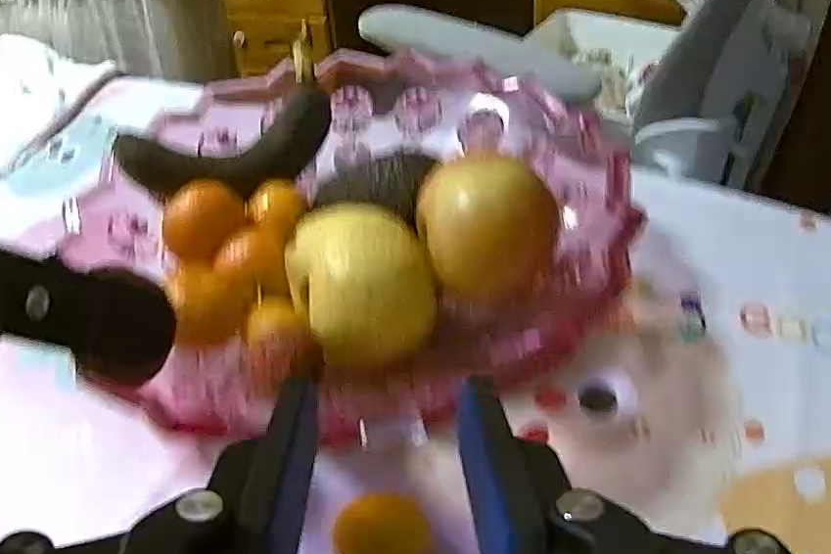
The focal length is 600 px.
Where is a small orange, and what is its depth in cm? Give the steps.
Position in the image: (201, 213)
Edge pixels: (171, 250), (228, 186)
Span in the image = sqrt((228 - 171)^2 + (250 - 186)^2) = 86 px
True span: about 4.3 cm
Distance from the camera = focal length * true span / span in the image = 600 * 4.3 / 86 = 30.0 cm
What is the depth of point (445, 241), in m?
0.237
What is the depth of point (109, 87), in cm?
85.6
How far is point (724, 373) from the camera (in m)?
0.249
